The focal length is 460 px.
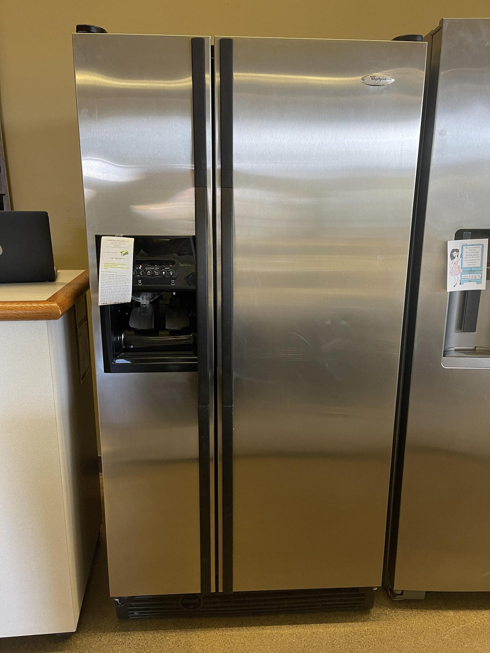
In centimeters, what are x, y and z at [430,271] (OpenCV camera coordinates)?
(57, -17, 140)

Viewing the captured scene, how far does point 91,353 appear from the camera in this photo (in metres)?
2.39

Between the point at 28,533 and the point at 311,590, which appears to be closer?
the point at 28,533

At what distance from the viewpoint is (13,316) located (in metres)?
1.21

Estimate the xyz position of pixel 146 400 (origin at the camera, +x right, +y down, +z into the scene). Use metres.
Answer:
(-0.30, 0.23, 1.41)

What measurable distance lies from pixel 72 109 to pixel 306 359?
5.16ft

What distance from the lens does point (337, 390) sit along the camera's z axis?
146 cm

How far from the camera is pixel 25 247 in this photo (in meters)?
1.52

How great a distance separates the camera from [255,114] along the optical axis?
125cm

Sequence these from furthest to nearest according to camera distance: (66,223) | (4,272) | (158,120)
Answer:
1. (66,223)
2. (4,272)
3. (158,120)

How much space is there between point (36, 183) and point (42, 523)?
1.49 metres

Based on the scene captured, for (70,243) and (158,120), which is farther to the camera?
(70,243)

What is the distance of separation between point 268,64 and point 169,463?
121 centimetres

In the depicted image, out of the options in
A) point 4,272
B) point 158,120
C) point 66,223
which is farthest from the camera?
point 66,223

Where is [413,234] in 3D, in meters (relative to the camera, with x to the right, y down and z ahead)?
(0.52, -0.29, 1.42)

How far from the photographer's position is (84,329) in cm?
169

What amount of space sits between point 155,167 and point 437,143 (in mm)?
817

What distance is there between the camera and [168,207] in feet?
4.18

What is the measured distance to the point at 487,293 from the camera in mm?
1480

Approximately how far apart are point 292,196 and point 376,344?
20.6 inches

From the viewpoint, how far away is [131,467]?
1460mm

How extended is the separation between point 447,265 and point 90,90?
113 centimetres

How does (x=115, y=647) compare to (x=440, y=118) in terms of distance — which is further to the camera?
(x=115, y=647)
